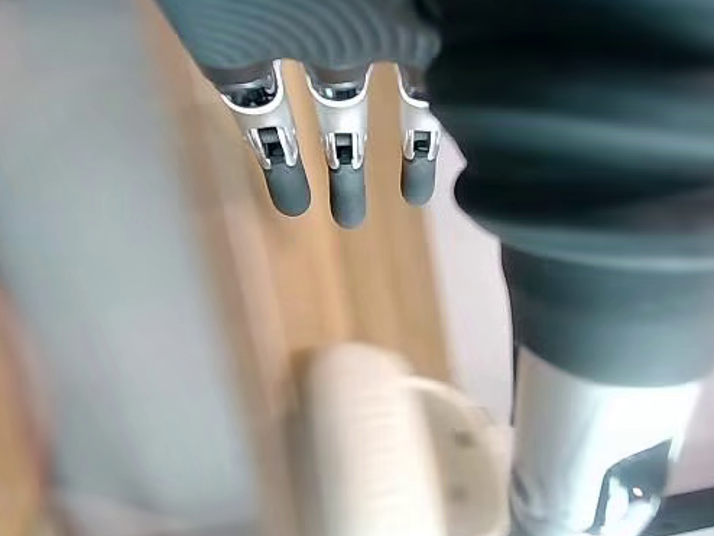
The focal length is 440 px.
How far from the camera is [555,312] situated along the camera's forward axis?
0.195ft

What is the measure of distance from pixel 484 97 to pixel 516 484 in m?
0.066

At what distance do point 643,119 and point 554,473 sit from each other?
0.177ft

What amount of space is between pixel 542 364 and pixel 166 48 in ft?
0.549

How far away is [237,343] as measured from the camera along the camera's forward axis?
0.533 feet

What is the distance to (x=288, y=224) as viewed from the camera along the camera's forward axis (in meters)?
0.211

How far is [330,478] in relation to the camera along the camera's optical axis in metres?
0.134

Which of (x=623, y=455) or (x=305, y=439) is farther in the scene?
(x=305, y=439)

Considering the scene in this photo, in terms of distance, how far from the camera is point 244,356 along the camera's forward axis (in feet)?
0.528

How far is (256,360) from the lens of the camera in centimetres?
16.1

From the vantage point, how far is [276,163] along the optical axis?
0.151 metres

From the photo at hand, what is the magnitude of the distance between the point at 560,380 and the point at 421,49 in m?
0.056

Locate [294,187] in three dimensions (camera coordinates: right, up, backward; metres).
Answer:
(-0.023, 0.030, -0.164)

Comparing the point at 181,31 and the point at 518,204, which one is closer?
the point at 518,204

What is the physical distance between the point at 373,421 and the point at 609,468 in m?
0.086

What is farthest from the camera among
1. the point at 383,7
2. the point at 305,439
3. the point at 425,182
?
the point at 425,182

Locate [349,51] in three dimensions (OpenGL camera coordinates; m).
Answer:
(-0.001, 0.039, -0.080)

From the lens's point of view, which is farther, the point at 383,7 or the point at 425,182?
the point at 425,182

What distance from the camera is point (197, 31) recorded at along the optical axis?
0.078 m

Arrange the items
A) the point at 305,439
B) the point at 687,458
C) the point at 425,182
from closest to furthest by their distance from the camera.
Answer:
1. the point at 305,439
2. the point at 425,182
3. the point at 687,458

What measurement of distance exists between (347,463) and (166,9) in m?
0.122

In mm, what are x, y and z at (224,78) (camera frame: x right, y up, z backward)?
(-30, 44, -104)

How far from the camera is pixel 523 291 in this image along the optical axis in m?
0.064
